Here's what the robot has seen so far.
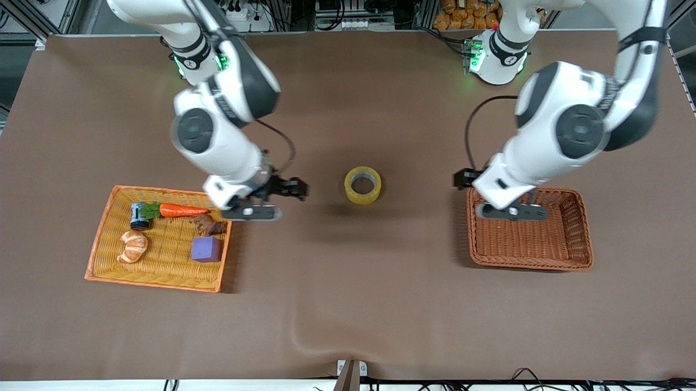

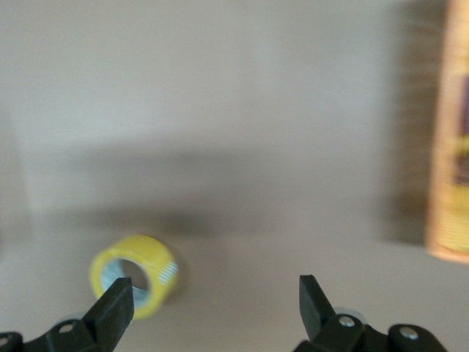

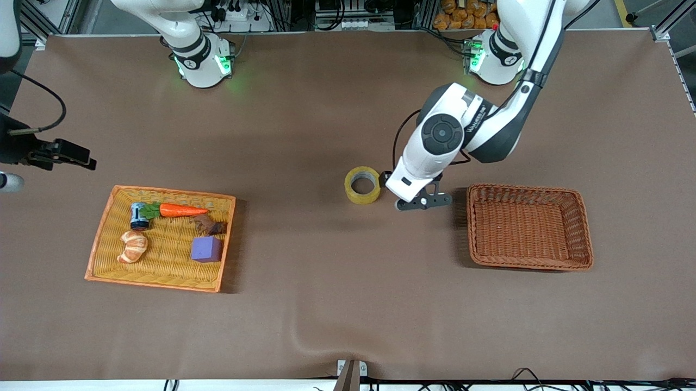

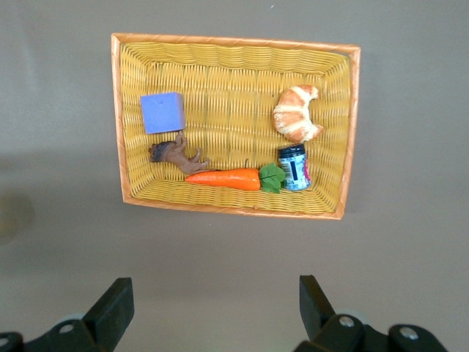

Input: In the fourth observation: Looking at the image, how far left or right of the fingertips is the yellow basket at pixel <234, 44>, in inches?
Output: right by 0.5 inches
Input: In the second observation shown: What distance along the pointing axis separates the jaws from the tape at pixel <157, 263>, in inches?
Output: 7.4 inches
